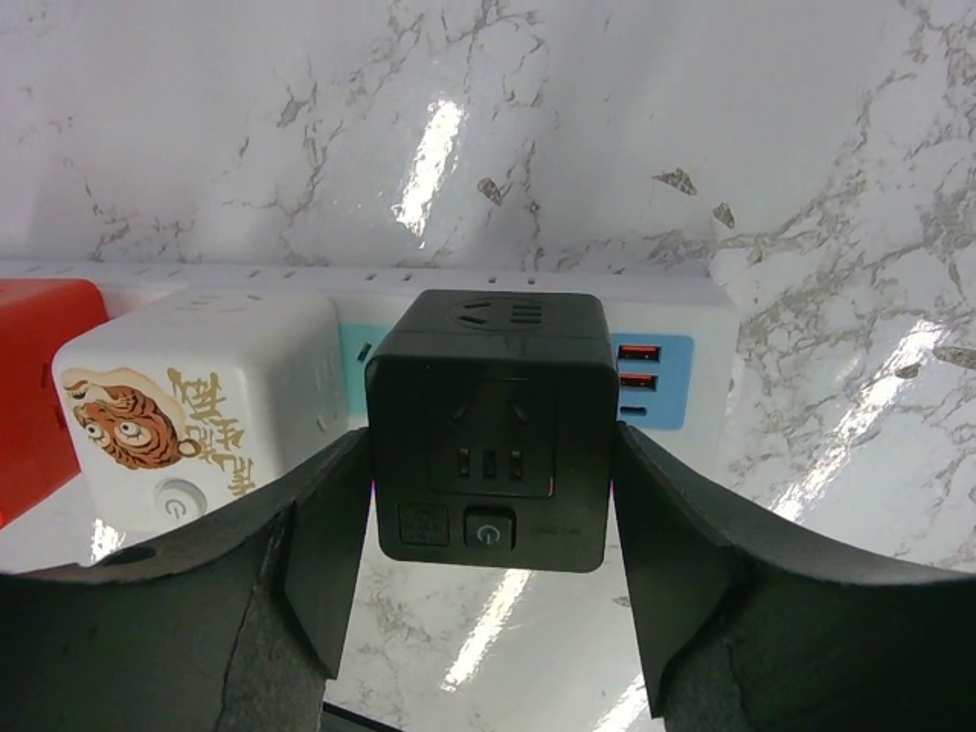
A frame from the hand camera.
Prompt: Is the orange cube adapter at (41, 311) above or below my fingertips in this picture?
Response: Above.

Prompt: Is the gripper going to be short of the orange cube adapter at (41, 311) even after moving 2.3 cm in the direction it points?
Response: Yes.

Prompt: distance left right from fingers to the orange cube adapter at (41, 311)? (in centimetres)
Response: Left: 13.5 cm.

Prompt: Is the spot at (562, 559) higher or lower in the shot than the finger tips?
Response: Lower.

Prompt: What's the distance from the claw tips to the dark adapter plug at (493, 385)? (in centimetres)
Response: 2.2 cm.

